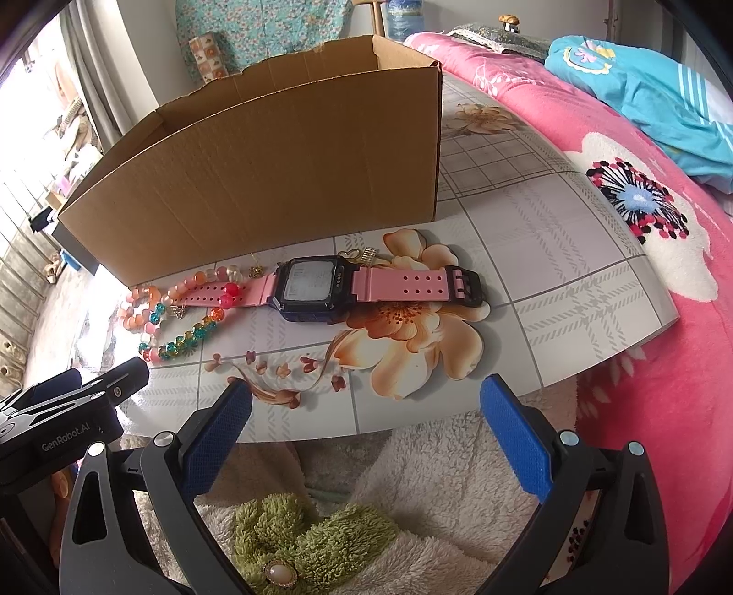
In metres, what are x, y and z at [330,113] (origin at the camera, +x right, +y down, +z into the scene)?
(-0.016, -0.093, 0.116)

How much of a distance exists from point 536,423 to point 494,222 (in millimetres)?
152

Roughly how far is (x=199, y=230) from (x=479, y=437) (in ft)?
0.786

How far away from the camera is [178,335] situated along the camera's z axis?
17.7cm

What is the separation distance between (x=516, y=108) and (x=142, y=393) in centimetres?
53.1

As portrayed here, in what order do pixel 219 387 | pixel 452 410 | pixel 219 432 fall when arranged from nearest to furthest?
1. pixel 219 432
2. pixel 452 410
3. pixel 219 387

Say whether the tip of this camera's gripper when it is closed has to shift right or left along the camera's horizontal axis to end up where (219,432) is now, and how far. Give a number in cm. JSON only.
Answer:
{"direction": "left", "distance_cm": 5.0}

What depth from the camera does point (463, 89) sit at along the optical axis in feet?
1.012

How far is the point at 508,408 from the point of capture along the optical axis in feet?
0.274

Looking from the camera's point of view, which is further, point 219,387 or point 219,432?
point 219,387

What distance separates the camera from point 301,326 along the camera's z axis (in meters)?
0.167

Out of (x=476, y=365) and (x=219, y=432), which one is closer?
(x=219, y=432)

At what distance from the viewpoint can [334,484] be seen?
1.574ft

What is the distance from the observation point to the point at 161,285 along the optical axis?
206 mm

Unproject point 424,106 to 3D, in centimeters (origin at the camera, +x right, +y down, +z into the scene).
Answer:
(3.1, -10.0, 11.6)

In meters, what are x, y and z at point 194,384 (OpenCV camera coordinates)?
(-0.110, 0.054, 0.155)

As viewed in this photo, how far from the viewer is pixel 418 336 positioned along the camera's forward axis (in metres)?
0.152

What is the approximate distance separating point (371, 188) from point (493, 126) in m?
0.200

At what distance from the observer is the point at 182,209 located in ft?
0.499

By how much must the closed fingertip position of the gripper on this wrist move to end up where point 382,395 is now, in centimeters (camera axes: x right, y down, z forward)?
(0.9, 1.1, 1.0)

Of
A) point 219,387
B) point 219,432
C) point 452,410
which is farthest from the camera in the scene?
point 219,387

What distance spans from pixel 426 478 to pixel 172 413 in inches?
7.09

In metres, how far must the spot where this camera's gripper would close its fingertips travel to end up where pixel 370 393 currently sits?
0.016

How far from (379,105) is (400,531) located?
0.781 feet

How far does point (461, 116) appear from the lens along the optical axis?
10.50 inches

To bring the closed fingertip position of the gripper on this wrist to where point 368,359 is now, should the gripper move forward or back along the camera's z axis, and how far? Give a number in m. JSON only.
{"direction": "forward", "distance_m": 0.021}

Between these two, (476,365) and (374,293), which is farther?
(374,293)
